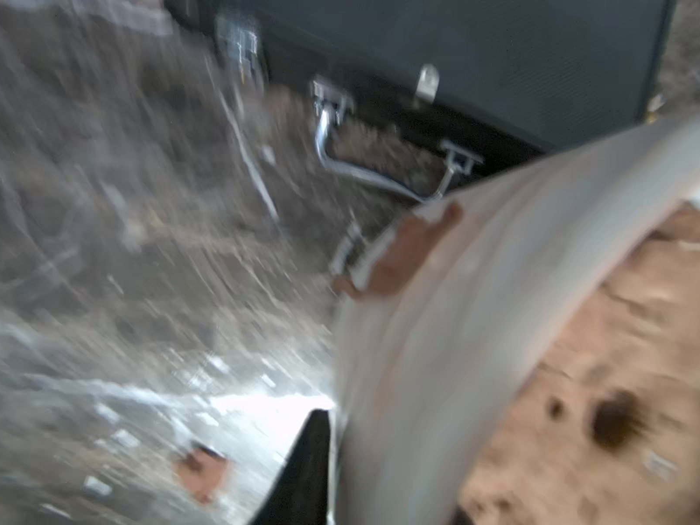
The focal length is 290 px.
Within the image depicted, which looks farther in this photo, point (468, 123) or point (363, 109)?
point (363, 109)

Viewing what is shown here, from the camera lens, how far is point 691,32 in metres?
0.26

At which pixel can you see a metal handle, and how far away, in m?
(356, 168), 0.213 m

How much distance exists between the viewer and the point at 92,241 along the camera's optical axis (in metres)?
0.19

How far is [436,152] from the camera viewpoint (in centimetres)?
21.8

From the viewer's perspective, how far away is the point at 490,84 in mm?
166

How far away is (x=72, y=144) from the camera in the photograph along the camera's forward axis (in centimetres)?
18.5

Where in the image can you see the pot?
(454, 341)

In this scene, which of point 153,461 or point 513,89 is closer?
point 513,89

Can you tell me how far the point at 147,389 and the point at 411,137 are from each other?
0.24 m

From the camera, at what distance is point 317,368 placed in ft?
0.70

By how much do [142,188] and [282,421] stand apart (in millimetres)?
173

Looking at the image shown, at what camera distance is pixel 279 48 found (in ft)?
0.53

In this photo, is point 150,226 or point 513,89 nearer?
point 513,89

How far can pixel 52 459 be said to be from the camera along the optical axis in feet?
0.62

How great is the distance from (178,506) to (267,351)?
0.355ft

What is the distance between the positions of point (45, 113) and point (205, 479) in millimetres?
239

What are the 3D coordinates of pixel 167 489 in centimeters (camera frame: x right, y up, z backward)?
(-11.9, -13.9, -19.9)

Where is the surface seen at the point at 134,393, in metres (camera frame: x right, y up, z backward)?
(-0.137, -0.078, -0.195)
